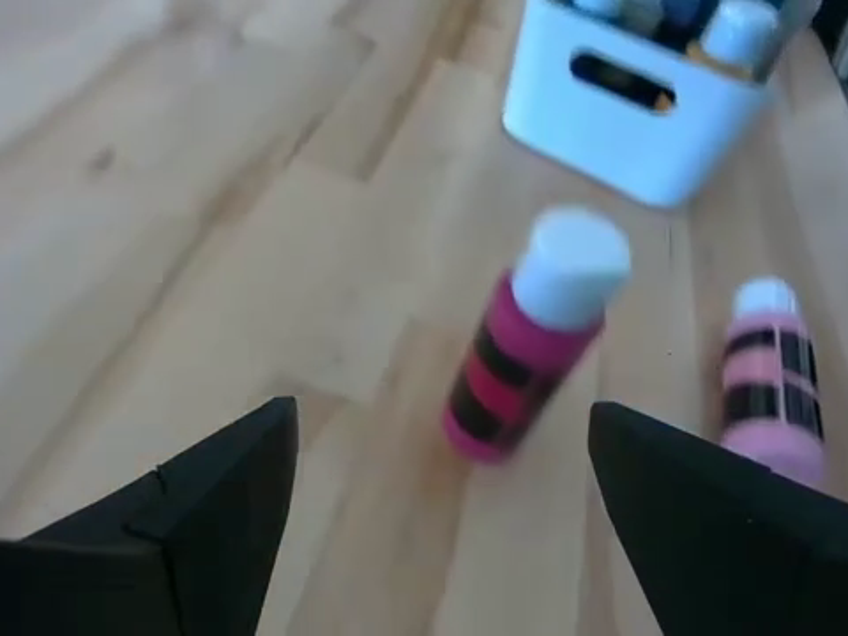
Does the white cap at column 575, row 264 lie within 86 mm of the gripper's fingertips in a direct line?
yes
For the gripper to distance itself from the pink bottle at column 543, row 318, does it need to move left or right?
left
